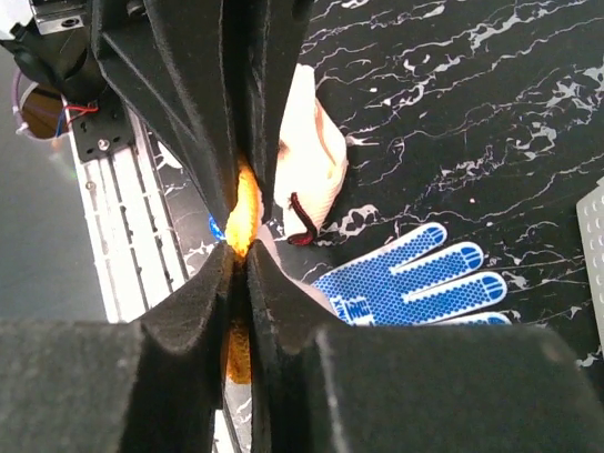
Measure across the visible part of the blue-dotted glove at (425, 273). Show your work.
True span ≈ 15.4 cm
Edge pixels: (323, 275), (495, 273)
Span in pixels = √((495 - 323)² + (275 - 273)²) = 172 px
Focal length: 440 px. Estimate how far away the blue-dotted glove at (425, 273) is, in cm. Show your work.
Distance = focal length · true span / span in pixels = 440 · 15.4 / 172 = 39.4 cm
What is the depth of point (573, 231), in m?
0.392
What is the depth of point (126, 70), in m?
0.155
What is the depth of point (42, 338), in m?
0.032
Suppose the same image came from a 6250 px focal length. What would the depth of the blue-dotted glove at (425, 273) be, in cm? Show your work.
Distance = focal length · true span / span in pixels = 6250 · 15.4 / 172 = 559.6 cm
